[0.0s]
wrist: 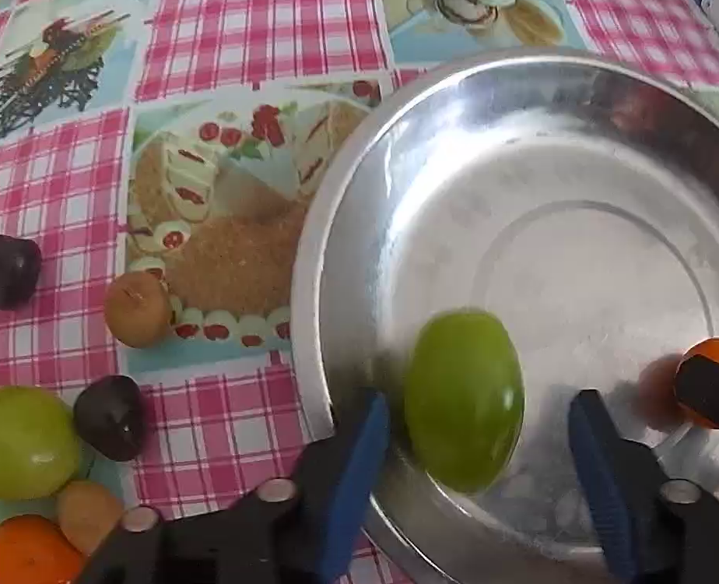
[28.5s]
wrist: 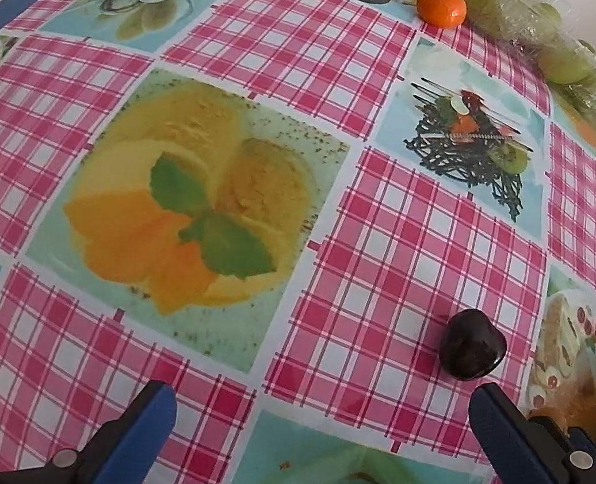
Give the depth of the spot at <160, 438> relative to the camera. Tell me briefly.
Around 0.089 meters.
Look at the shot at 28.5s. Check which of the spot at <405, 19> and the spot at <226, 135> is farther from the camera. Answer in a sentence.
My answer is the spot at <405, 19>.
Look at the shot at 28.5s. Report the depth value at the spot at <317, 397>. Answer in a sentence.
I'd estimate 0.125 meters.
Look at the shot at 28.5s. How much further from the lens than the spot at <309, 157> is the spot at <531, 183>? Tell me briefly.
0.026 meters farther.
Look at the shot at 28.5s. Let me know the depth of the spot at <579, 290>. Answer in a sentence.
I'd say 0.168 meters.
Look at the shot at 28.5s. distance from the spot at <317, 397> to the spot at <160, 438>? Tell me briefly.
Looks like 0.062 meters.
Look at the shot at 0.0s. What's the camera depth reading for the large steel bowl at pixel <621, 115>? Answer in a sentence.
The camera is 0.186 meters from the large steel bowl at pixel <621, 115>.
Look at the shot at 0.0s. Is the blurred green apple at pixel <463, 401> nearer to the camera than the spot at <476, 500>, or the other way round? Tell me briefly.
Should be the blurred green apple at pixel <463, 401>.
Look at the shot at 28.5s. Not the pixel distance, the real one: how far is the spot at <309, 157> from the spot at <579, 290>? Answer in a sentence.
I'd say 0.182 meters.
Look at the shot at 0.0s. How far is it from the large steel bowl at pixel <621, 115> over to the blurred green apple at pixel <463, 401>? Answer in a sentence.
It's about 0.157 meters.
